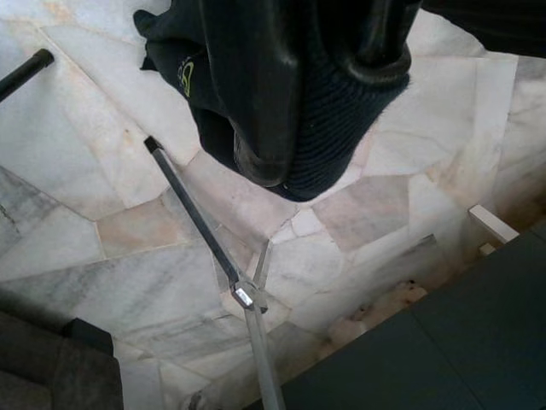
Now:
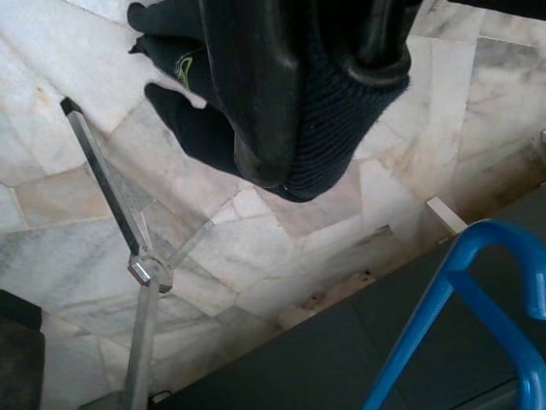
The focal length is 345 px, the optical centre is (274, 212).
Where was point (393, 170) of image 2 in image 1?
[439, 182]
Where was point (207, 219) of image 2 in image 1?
[267, 240]
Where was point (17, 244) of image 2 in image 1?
[94, 274]
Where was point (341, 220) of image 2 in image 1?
[389, 233]
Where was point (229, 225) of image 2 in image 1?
[287, 244]
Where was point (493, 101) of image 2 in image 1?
[533, 110]
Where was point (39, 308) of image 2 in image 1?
[109, 334]
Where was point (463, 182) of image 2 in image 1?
[504, 189]
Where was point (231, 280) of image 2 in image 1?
[285, 297]
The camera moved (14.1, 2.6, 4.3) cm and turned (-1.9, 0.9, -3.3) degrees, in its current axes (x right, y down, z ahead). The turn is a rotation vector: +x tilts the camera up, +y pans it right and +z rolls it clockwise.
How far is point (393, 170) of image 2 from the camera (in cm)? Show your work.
Match in image 1: (439, 182)
Lens distortion: small
Without the rotation = (439, 182) rotated by (1.9, -0.9, 3.3) degrees = (435, 180)
Parallax in x = 435 - 393 = 42 px
Pixels from centre = 435 - 274 = 161 px
Depth = (focal length · move right - pixels from centre · move ahead) / parallax = (345 · 14.1 - 161 · 4.3) / 42 = (4864.5 - 692.3) / 42 = 4172.2 / 42 = 99.3 cm
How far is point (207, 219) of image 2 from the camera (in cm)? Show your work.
Match in image 1: (267, 240)
Lens distortion: small
Without the rotation = (267, 240) rotated by (1.9, -0.9, 3.3) degrees = (260, 228)
Parallax in x = 260 - 207 = 53 px
Pixels from centre = 260 - 274 = -14 px
Depth = (focal length · move right - pixels from centre · move ahead) / parallax = (345 · 14.1 - (-14) · 4.3) / 53 = (4864.5 - (-60.2)) / 53 = 4924.7 / 53 = 92.9 cm
